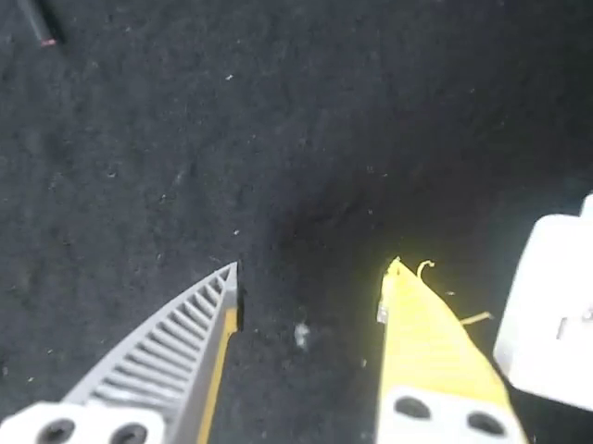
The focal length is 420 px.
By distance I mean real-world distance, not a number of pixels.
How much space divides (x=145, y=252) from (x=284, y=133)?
0.210ft

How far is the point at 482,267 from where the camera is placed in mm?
131

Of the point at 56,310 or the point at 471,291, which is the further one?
the point at 56,310

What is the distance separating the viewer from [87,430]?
2.69 inches

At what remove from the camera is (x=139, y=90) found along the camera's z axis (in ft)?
0.47

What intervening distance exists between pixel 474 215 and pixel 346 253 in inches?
1.61

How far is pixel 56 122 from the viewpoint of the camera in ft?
0.49

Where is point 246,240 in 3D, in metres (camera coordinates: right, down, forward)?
(-0.013, 0.008, 0.142)

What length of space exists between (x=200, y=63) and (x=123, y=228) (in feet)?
0.21

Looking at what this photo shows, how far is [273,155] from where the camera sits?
0.14m

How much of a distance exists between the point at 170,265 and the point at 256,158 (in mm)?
48

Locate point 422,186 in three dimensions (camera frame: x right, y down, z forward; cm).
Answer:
(4.3, -0.9, 13.2)

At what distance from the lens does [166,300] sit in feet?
0.49

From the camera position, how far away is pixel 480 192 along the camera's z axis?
129mm

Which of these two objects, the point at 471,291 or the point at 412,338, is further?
the point at 471,291

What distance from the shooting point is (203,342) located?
95 mm

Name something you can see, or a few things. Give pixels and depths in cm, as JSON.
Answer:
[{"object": "black cloth", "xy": [185, 138], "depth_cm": 14.3}, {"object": "white corded block", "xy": [552, 305], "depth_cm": 11.0}]

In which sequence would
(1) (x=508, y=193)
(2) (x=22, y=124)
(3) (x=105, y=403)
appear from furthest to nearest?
(2) (x=22, y=124) → (1) (x=508, y=193) → (3) (x=105, y=403)
